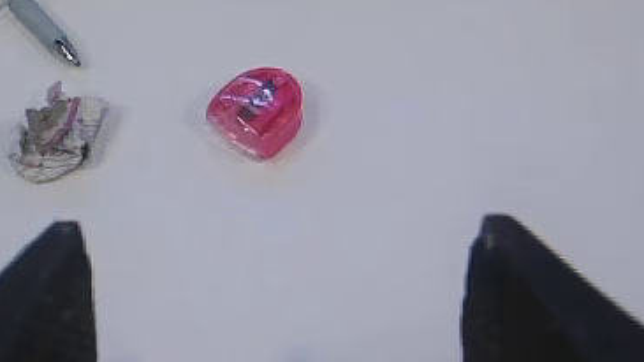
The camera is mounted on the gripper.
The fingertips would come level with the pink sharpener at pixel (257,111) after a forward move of 23.8 centimeters.
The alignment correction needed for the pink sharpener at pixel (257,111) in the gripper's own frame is 0.3 centimeters to the left and 10.4 centimeters down.
